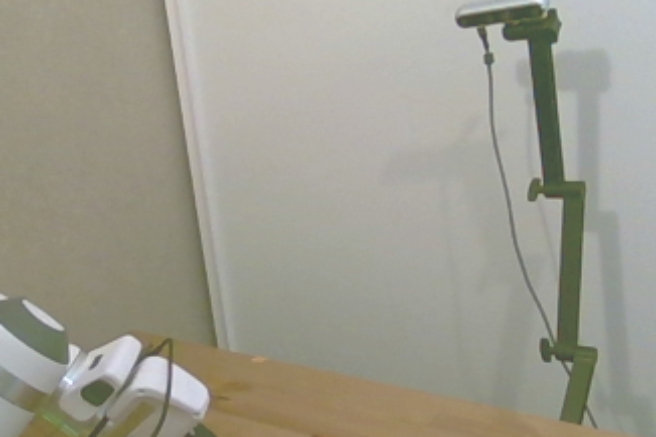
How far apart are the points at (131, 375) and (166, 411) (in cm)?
4.8
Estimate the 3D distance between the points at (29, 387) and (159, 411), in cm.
14.1
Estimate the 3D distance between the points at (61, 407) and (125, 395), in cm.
6.2
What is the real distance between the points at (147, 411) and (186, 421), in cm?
3.8
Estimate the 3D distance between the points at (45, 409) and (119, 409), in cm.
6.9
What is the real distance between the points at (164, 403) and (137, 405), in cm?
2.9
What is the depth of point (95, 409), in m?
0.74
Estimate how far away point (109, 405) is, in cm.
73.9
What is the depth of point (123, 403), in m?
0.74
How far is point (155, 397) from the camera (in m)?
0.73
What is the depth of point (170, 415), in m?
0.74
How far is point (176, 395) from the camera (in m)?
0.73
